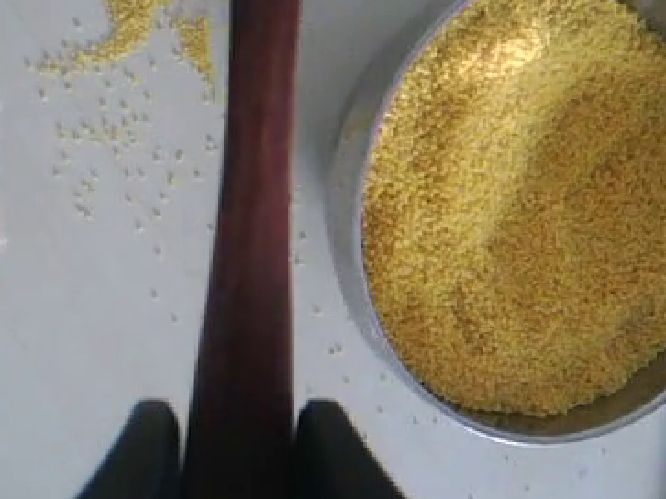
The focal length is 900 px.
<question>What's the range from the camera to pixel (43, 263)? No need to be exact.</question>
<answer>Approx. 27 centimetres.</answer>
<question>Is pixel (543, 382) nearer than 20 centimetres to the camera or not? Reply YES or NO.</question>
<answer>NO.</answer>
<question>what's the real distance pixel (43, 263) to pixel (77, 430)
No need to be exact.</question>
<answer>Approx. 6 centimetres.</answer>
